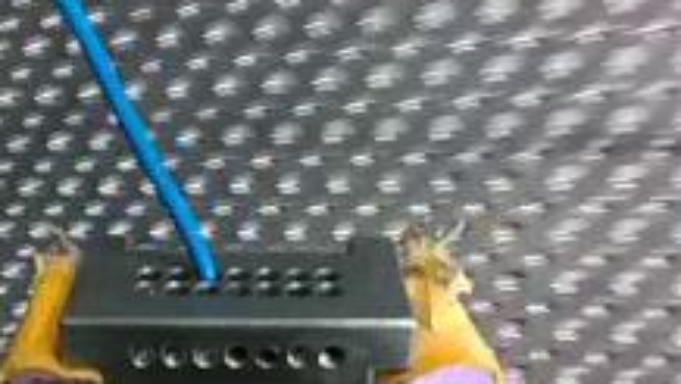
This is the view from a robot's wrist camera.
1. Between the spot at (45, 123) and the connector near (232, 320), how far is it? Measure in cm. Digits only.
30.3
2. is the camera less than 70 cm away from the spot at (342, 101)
Yes.
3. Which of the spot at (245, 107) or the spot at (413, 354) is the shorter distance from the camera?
spot at (413, 354)
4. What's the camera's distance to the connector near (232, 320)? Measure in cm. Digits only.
10.7
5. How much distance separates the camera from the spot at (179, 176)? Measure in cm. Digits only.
37.8
